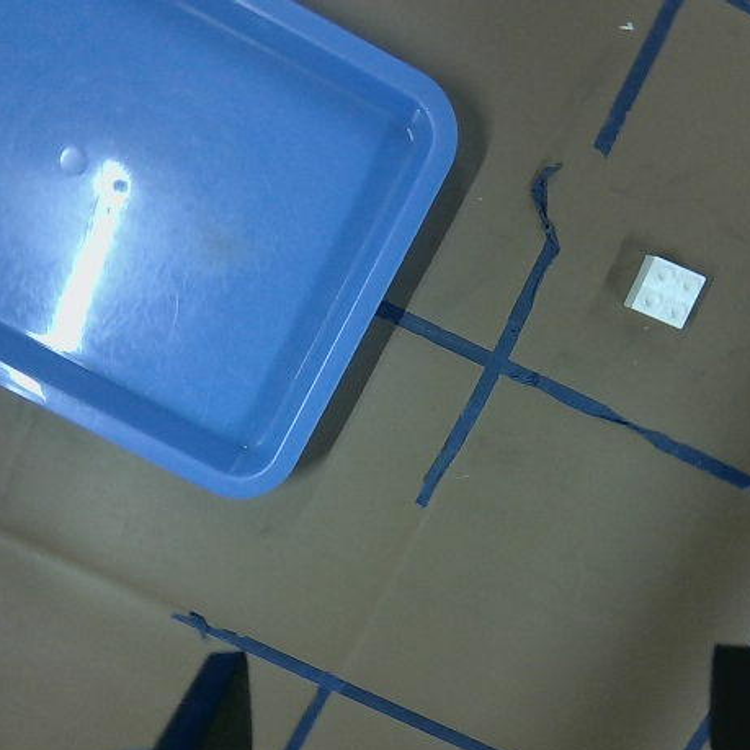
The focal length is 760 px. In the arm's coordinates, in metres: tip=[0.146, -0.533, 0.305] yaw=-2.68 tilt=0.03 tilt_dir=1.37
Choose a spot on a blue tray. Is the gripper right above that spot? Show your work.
Blue tray: pixel (160, 200)
Spot straight below the gripper: (450, 418)
Error right in the picture ≈ -0.167 m
Error up in the picture ≈ 0.134 m
Picture right, in the arm's axes = (cos(yaw), sin(yaw)) = (cos(-2.68), sin(-2.68)) = (-0.895, -0.445)
Picture up, in the arm's axes = (-sin(yaw), cos(yaw)) = (0.445, -0.895)
Move = error right × picture right + error up × picture up = -0.167 × (-0.895, -0.445) + 0.134 × (0.445, -0.895) = (0.209, -0.046) m
Target = tip + move = (0.146, -0.533) + (0.209, -0.046) = (0.355, -0.579) m
Distance to move = √(0.209² + (-0.046)²) = 0.214 m
Lined up (within 0.02 m)? 0.214 ≥ 0.02, so no
